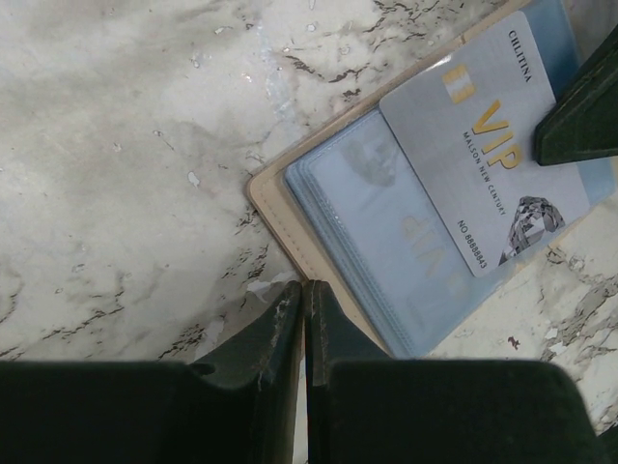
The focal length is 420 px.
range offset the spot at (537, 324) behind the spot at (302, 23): 0.061 meters
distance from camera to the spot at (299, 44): 0.142 meters
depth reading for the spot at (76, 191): 0.125 meters
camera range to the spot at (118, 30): 0.123 meters
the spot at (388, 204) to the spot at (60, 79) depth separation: 0.030 meters
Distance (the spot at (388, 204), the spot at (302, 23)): 0.068 meters
